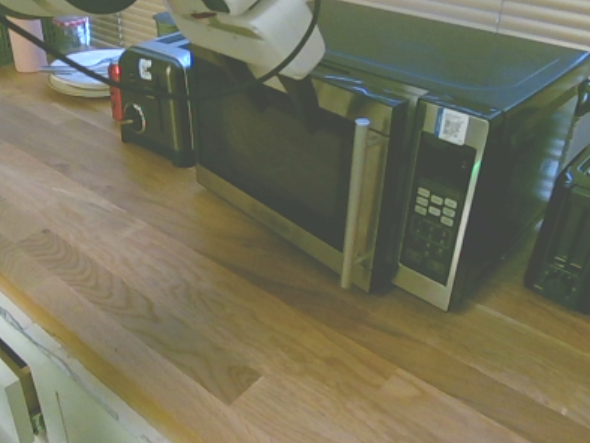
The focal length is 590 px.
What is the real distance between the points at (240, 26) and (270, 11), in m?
0.057
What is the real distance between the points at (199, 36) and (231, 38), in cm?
6.9
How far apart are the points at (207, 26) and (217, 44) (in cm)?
2.2
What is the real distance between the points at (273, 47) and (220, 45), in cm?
10.1
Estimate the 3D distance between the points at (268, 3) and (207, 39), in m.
0.139
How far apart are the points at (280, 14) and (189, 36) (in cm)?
18.2
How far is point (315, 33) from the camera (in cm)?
49.0
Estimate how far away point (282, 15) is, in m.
0.469
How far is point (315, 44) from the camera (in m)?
0.492
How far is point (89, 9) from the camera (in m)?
0.416
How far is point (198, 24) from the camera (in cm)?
58.2
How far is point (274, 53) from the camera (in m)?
0.501
